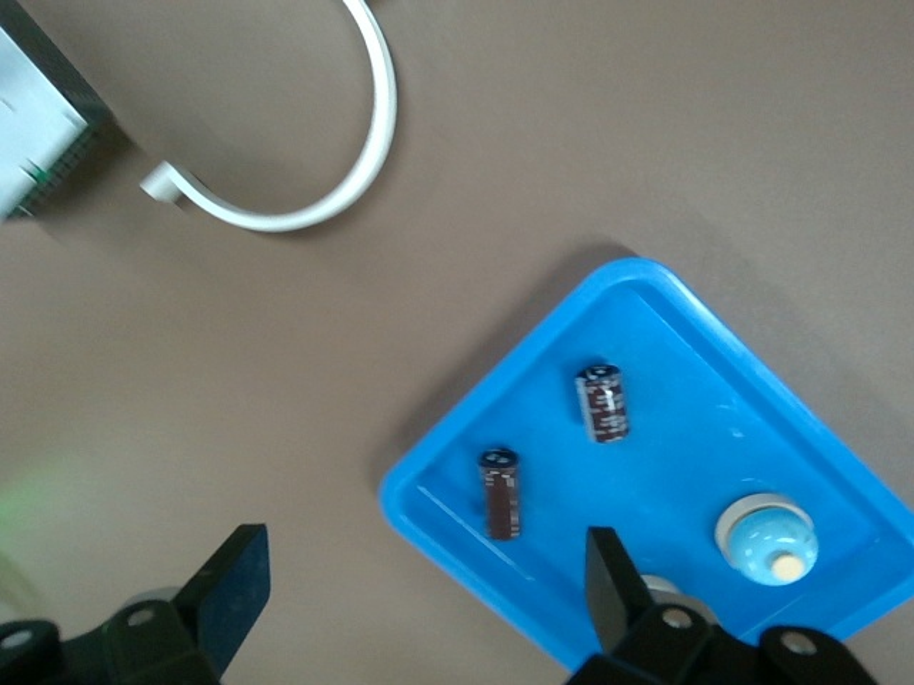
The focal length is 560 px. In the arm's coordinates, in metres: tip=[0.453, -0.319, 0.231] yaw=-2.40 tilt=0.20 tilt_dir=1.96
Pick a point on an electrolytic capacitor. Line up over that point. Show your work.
Electrolytic capacitor: pixel (597, 384)
Spot straight below the gripper: (469, 345)
Offset right in the picture ≈ 0.085 m
Offset up in the picture ≈ -0.017 m
Picture right, in the arm's axes = (cos(yaw), sin(yaw)) = (cos(-2.40), sin(-2.40)) = (-0.737, -0.675)
Picture up, in the arm's axes = (-sin(yaw), cos(yaw)) = (0.675, -0.737)
Move = offset right × picture right + offset up × picture up = 0.085 × (-0.737, -0.675) + (-0.017) × (0.675, -0.737) = (-0.074, -0.045) m
Target = tip + move = (0.453, -0.319) + (-0.074, -0.045) = (0.379, -0.364) m
Distance to move = √((-0.074)² + (-0.045)²) = 0.087 m
Lined up before moving (within 0.02 m)? 0.087 ≥ 0.02, so no
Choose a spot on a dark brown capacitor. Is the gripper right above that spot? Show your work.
Dark brown capacitor: pixel (496, 463)
Spot straight below the gripper: (469, 345)
Offset right in the picture ≈ 0.018 m
Offset up in the picture ≈ -0.079 m
Picture right, in the arm's axes = (cos(yaw), sin(yaw)) = (cos(-2.40), sin(-2.40)) = (-0.737, -0.675)
Picture up, in the arm's axes = (-sin(yaw), cos(yaw)) = (0.675, -0.737)
Move = offset right × picture right + offset up × picture up = 0.018 × (-0.737, -0.675) + (-0.079) × (0.675, -0.737) = (-0.067, 0.046) m
Target = tip + move = (0.453, -0.319) + (-0.067, 0.046) = (0.386, -0.273) m
Distance to move = √((-0.067)² + 0.046²) = 0.081 m
Lined up (within 0.02 m)? 0.081 ≥ 0.02, so no
